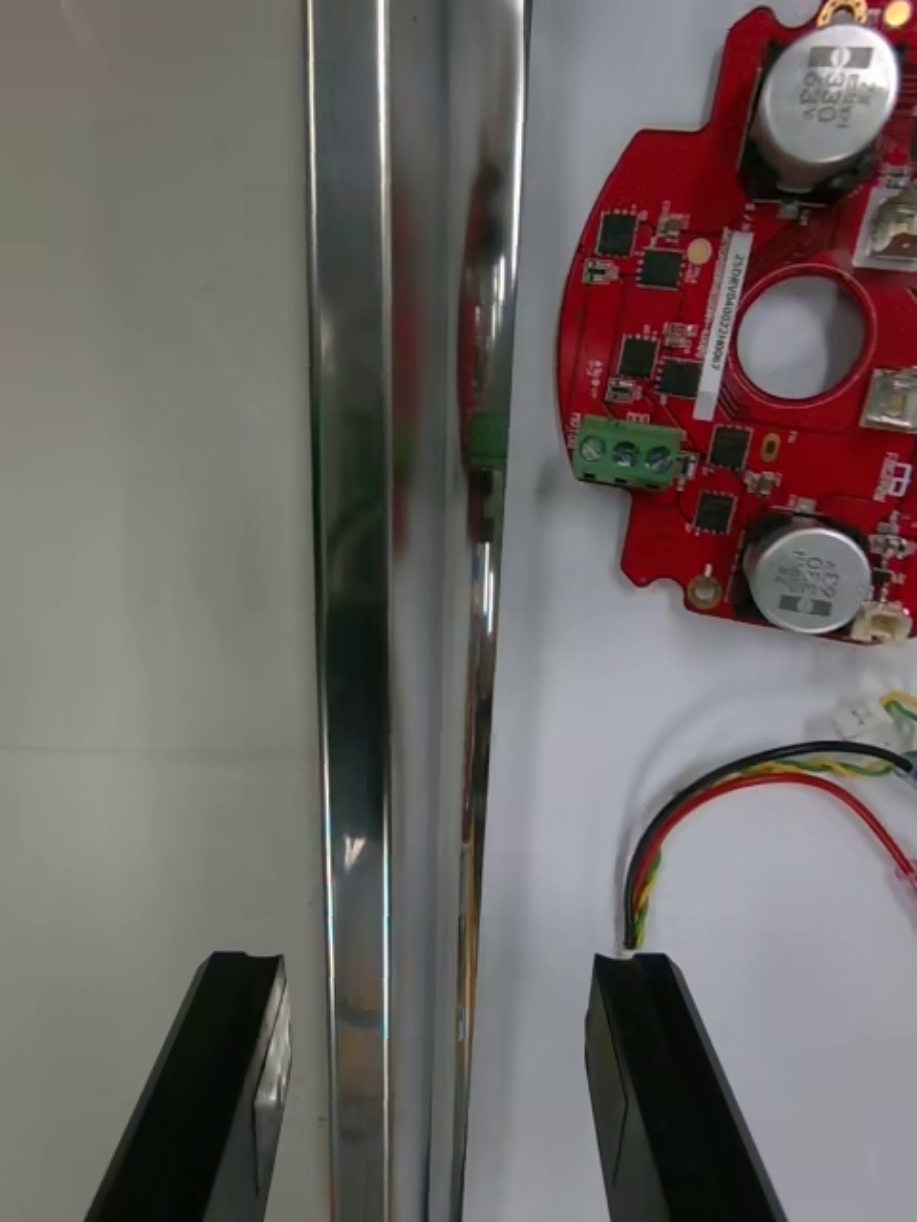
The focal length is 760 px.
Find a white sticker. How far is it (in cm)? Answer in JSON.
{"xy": [734, 260], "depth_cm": 11.4}
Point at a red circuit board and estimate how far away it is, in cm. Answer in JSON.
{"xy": [822, 455], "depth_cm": 11.7}
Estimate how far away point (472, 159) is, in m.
0.113
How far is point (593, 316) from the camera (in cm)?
12.1
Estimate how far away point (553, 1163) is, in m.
0.171
